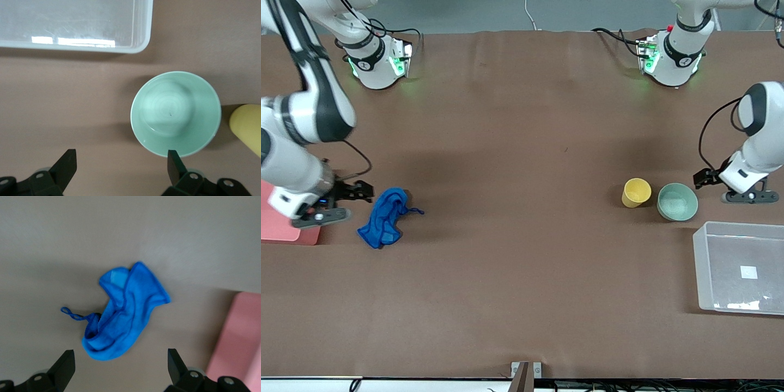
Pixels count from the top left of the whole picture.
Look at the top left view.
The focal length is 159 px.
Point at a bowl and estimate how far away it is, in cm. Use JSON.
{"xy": [175, 112], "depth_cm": 24.9}
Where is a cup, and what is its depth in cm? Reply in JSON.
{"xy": [246, 124], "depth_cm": 21.1}
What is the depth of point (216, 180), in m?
0.271
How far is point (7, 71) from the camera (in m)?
0.238
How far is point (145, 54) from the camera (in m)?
0.234
